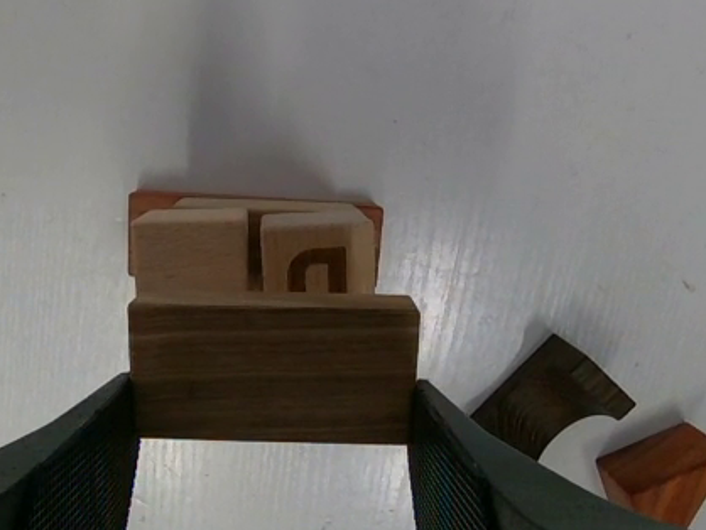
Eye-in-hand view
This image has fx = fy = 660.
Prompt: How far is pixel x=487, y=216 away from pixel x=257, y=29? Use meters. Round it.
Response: 0.11 meters

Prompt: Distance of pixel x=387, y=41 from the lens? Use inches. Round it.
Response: 9 inches

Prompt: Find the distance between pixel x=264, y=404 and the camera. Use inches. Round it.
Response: 5 inches

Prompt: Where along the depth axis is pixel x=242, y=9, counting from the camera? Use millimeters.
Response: 231 millimeters

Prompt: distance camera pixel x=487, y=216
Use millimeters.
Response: 258 millimeters

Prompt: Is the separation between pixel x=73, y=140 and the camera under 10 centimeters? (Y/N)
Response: N

